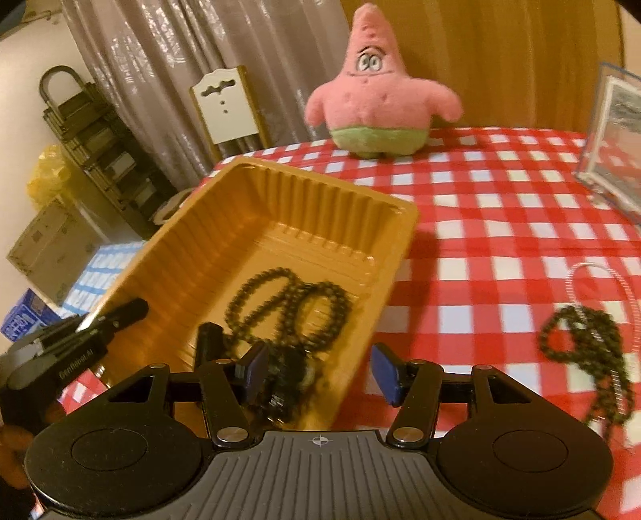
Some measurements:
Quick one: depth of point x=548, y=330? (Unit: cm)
18.9 cm
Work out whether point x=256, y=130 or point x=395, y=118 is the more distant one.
point x=256, y=130
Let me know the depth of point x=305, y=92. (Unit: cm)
123.2 cm
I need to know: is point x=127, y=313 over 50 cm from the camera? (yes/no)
no
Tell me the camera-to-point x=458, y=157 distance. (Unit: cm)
37.8 cm
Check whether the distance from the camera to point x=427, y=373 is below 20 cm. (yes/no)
yes
